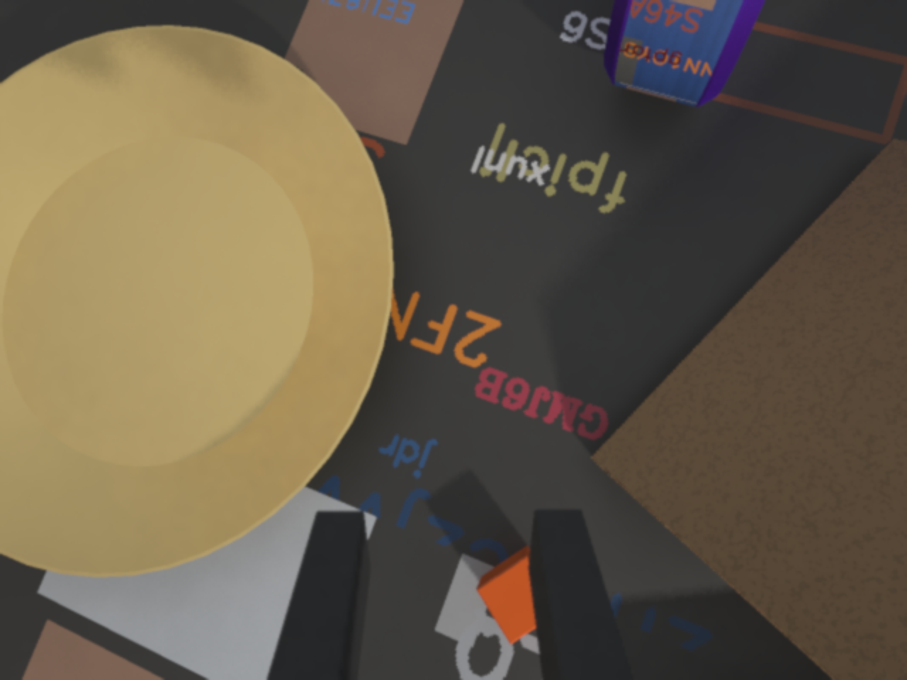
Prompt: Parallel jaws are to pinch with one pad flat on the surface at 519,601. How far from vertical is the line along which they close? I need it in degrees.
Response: 0 degrees

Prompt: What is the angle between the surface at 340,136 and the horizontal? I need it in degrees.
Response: 32 degrees

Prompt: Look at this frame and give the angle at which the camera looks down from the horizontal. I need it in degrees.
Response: 78 degrees

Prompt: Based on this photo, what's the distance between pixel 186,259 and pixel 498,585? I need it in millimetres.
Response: 159 mm

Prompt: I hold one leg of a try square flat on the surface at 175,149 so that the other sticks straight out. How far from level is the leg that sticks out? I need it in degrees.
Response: 90 degrees

